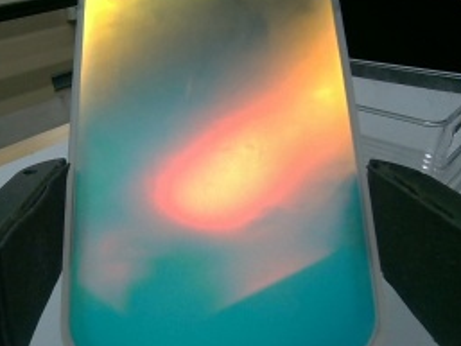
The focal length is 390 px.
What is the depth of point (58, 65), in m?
1.472
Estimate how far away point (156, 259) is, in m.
0.093
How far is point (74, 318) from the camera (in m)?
0.091
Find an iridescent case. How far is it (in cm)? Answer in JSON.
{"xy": [219, 271], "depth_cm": 9.2}
